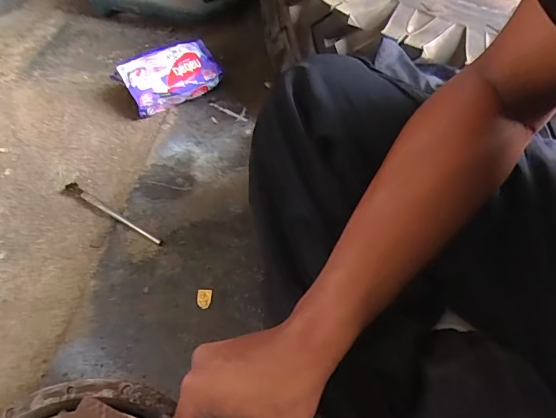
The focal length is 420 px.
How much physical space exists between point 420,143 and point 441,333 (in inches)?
6.32

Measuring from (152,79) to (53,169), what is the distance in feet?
0.654

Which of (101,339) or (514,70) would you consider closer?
(514,70)

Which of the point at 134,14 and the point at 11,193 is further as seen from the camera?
the point at 134,14

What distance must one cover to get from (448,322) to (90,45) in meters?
0.783

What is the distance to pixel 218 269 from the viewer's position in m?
0.519

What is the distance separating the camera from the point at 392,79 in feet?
1.304

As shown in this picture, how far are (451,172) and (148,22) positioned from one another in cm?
70.1

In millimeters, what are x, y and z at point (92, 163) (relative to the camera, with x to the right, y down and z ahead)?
(-275, -67, 622)

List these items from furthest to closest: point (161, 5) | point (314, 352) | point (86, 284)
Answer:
point (161, 5)
point (86, 284)
point (314, 352)

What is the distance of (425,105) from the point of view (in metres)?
0.336

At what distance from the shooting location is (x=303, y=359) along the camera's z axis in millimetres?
277

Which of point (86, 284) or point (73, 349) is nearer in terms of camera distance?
point (73, 349)

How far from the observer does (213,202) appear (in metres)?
0.582

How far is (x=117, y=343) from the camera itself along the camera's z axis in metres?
0.460

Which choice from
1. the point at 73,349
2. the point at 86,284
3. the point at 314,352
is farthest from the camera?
the point at 86,284

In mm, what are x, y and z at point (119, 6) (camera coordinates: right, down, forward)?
(-306, -388, 808)

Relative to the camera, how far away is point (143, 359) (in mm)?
453

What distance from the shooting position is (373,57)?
0.396 m

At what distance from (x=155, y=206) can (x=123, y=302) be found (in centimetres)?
14.2

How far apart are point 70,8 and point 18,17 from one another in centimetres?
10.0

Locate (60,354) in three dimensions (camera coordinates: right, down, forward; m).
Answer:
(-0.233, 0.156, 0.450)

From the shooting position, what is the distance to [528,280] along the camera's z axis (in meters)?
0.370
